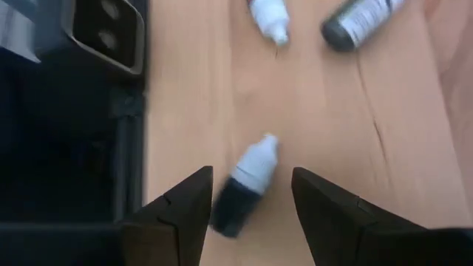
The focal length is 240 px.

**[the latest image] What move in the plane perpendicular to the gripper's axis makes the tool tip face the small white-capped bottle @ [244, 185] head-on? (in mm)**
6mm left and 2mm down.

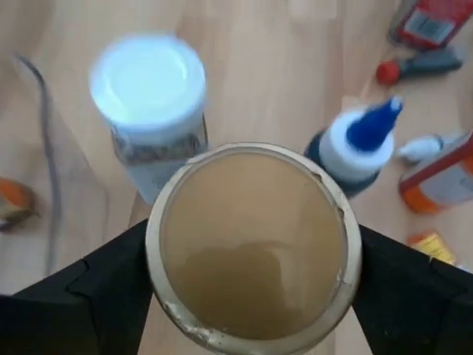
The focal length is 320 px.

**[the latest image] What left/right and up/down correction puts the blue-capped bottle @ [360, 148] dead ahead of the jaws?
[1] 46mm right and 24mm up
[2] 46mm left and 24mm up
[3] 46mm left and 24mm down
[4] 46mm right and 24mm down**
1

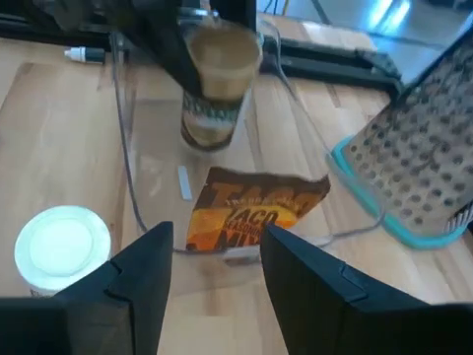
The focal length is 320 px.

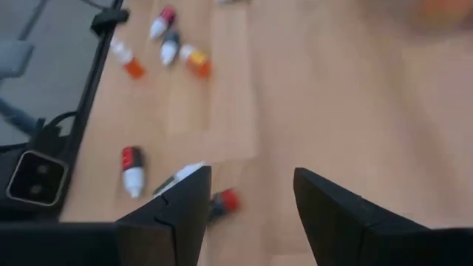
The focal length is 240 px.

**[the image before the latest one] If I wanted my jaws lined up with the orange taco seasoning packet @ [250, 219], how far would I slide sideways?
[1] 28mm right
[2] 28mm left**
1

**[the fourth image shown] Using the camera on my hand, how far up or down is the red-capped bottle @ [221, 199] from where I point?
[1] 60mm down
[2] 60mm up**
1

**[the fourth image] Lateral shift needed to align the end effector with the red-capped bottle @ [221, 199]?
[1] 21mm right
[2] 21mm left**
2

